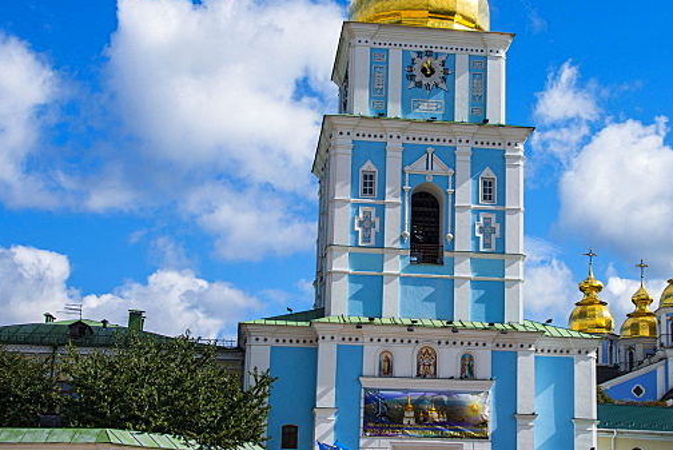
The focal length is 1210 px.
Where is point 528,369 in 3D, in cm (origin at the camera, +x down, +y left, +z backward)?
(501, -664, -4143)

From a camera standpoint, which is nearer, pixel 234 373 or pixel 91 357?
pixel 91 357

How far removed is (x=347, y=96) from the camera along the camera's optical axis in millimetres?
45347

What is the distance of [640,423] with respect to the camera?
5431 centimetres

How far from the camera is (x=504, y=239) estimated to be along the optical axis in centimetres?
4327

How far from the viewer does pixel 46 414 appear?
3672 centimetres

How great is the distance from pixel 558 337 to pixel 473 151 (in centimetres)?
745

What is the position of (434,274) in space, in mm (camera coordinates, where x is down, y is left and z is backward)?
(1756, -3490, -42765)

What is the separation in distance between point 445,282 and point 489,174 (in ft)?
14.5

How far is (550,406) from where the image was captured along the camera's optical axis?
41.8 m

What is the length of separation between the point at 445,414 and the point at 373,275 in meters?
5.52

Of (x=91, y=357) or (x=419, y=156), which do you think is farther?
(x=419, y=156)

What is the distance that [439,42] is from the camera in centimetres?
4481

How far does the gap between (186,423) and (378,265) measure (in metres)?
9.77

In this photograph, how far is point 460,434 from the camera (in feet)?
133

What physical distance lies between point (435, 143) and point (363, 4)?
6.99 m

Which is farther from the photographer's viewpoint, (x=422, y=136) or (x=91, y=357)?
(x=422, y=136)

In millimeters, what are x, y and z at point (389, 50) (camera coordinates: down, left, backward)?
(-6503, -1963, -44760)

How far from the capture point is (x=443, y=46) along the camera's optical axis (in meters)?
44.9

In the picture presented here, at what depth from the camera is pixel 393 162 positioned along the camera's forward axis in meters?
43.4

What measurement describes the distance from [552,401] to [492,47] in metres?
13.4
